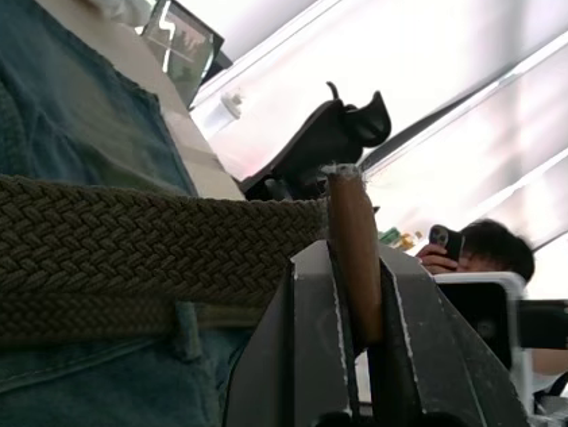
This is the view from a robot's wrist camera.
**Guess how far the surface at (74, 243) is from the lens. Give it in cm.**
Approx. 13.6 cm

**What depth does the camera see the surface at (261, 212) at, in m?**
Approx. 0.142 m

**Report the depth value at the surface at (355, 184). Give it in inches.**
Approx. 3.2 in

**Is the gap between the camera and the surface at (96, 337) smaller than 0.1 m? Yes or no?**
No

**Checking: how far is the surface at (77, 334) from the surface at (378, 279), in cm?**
Approx. 15.3 cm

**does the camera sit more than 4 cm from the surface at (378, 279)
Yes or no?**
Yes

